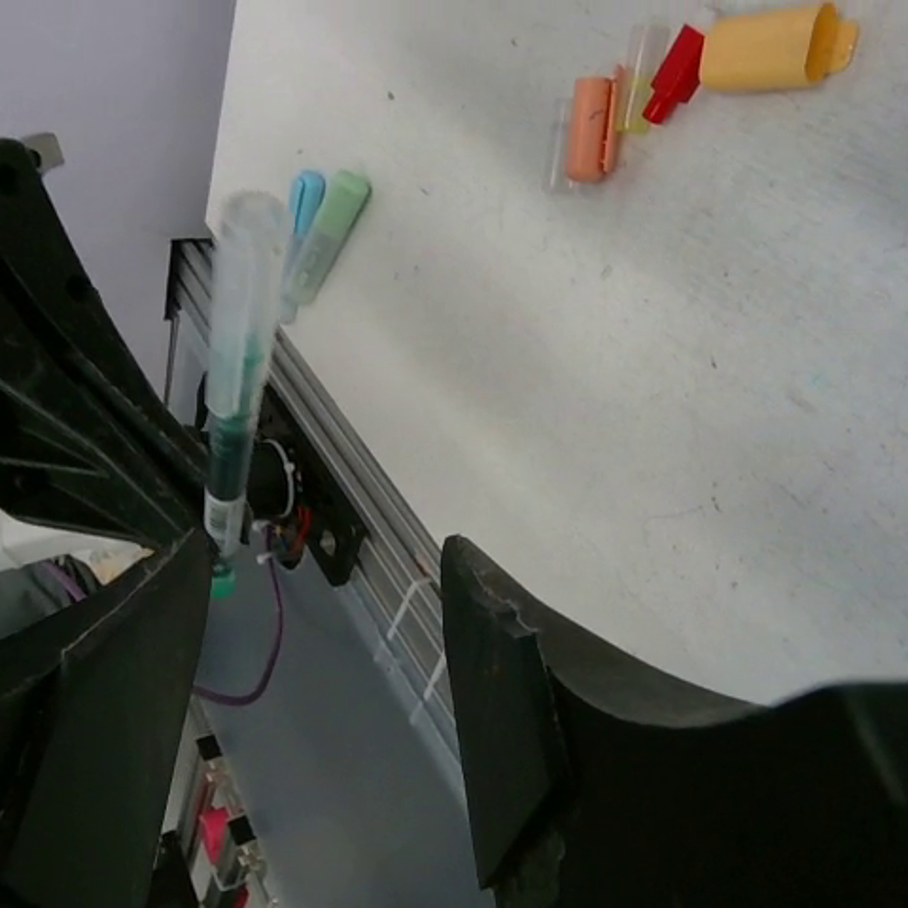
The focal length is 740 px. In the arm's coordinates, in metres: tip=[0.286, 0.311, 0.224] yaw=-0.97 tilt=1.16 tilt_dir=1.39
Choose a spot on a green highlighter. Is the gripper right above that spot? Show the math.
Green highlighter: pixel (349, 190)
Spot straight below the gripper: (849, 459)
Error right in the picture ≈ -0.305 m
Error up in the picture ≈ 0.129 m
Picture right, in the arm's axes = (cos(yaw), sin(yaw)) = (cos(-0.97), sin(-0.97)) = (0.565, -0.825)
Picture up, in the arm's axes = (-sin(yaw), cos(yaw)) = (0.825, 0.565)
Move = error right × picture right + error up × picture up = -0.305 × (0.565, -0.825) + 0.129 × (0.825, 0.565) = (-0.066, 0.325) m
Goal = tip + move = (0.286, 0.311) + (-0.066, 0.325) = (0.220, 0.636) m
Distance to move = √((-0.066)² + 0.325²) = 0.332 m
Lined up (within 0.02 m)? 0.332 ≥ 0.02, so no
